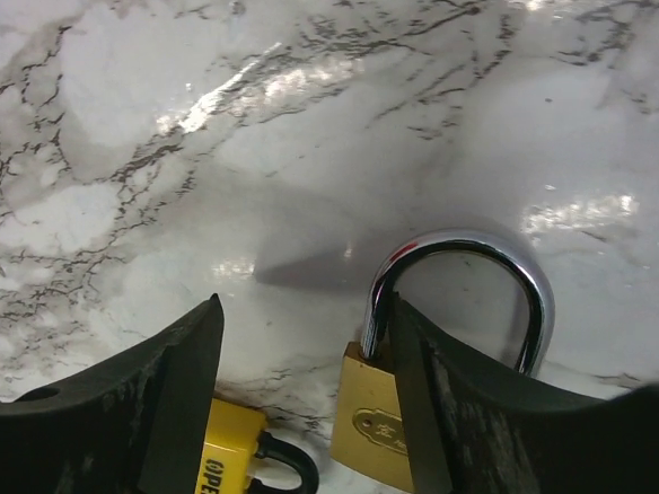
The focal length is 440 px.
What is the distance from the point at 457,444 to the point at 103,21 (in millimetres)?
157

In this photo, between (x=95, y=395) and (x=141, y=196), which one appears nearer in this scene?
(x=95, y=395)

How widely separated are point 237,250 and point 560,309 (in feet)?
0.357

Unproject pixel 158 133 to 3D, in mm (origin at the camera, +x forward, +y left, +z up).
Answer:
(151, 59, 39)

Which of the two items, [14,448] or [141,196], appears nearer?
[14,448]

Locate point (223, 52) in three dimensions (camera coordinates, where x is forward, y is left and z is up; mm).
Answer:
(135, 32, 59)

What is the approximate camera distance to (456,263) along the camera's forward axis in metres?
0.140

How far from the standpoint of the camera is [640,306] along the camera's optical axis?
13.0cm

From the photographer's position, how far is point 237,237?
0.519 ft

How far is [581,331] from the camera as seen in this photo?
0.451ft

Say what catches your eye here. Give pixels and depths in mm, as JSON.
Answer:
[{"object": "yellow padlock", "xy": [225, 476], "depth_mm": 171}, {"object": "brass padlock", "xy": [371, 422], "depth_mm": 154}]

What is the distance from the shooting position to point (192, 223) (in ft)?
0.528

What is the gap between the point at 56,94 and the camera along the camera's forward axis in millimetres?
156

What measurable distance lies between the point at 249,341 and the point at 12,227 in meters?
0.115

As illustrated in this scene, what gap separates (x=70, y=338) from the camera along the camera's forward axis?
20.4cm

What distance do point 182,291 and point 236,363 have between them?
0.122ft

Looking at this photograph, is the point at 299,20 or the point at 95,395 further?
the point at 299,20

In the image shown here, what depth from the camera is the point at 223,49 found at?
0.440ft
